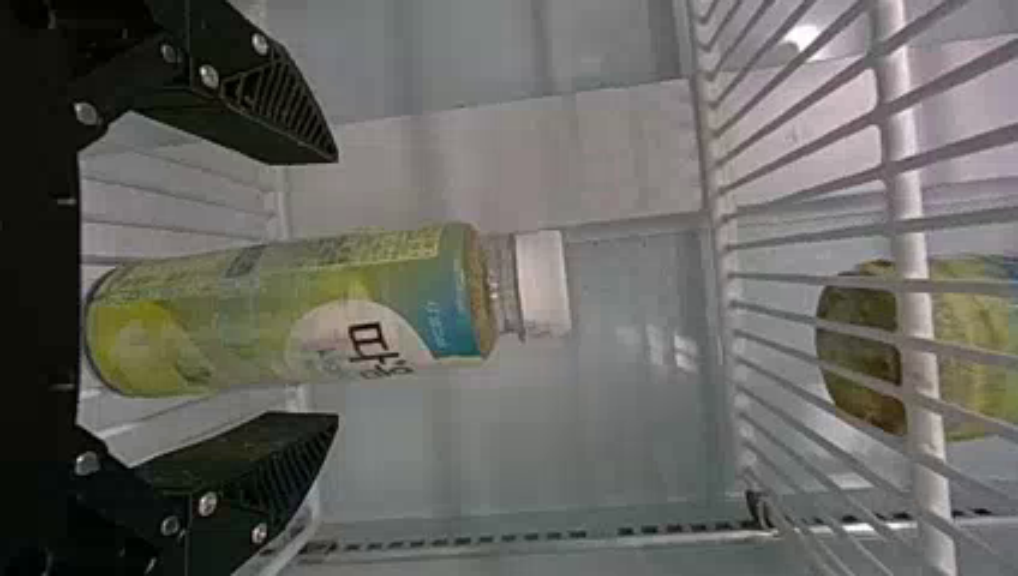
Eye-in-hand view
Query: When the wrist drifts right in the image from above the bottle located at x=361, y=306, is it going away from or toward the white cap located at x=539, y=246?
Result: toward
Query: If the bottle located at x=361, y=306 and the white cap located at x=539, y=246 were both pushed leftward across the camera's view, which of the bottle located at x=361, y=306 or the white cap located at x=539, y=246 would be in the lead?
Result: the bottle
